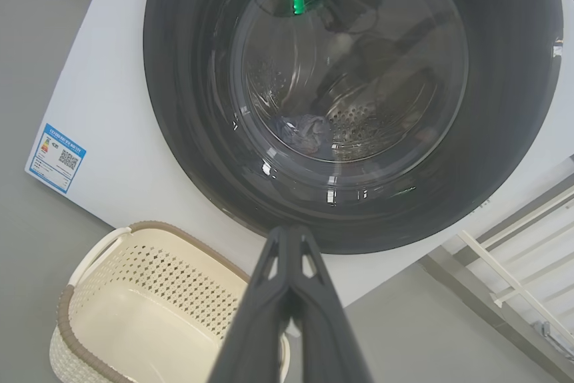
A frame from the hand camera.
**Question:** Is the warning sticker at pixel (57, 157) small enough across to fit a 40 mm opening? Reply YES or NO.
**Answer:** NO

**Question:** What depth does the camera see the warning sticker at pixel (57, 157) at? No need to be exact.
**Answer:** 48 cm from the camera.

